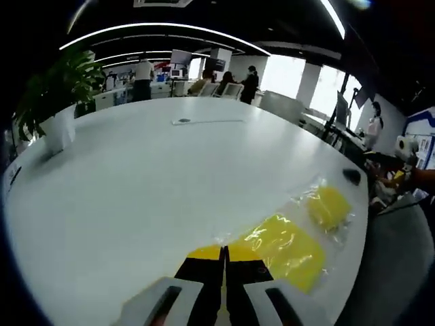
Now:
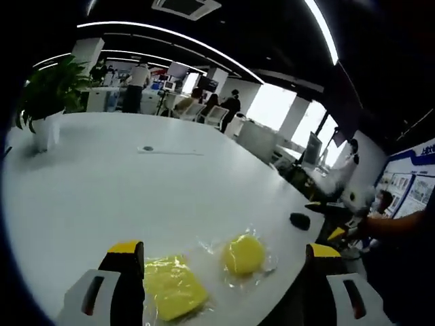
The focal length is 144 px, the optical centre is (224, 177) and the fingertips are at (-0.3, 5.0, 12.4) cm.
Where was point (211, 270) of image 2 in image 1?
[309, 225]
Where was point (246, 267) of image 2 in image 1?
[339, 216]
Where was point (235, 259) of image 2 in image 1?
[328, 209]
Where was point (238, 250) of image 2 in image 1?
[329, 199]
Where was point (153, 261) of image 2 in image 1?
[251, 233]
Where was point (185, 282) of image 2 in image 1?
[304, 243]
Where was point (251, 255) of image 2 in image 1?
[339, 202]
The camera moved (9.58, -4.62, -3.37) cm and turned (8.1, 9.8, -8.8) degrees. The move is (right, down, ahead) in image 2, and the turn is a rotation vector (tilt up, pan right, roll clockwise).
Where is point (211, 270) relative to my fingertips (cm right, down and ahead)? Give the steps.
Match in image 1: (309, 225)
Lens distortion: too large to triangulate
Estimated depth ≈ 21.8 cm
Right of the camera ≈ -2.3 cm
Down from the camera ≈ 16.7 cm
From the fingertips = (right, down, depth) - fingertips = (-2.3, 16.7, 21.8) - (-0.3, 5.0, 12.4) = (-2.0, 11.7, 9.4) cm
Between the fingers? no
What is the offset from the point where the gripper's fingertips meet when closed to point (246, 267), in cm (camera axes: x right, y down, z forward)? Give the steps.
Match in image 1: (339, 216)
Lens distortion: too large to triangulate
Estimated depth ≈ 21.2 cm
Right of the camera ≈ 3.7 cm
Down from the camera ≈ 15.5 cm
From the fingertips = (right, down, depth) - fingertips = (3.7, 15.5, 21.2) - (-0.3, 5.0, 12.4) = (4.0, 10.5, 8.8) cm
Between the fingers? no
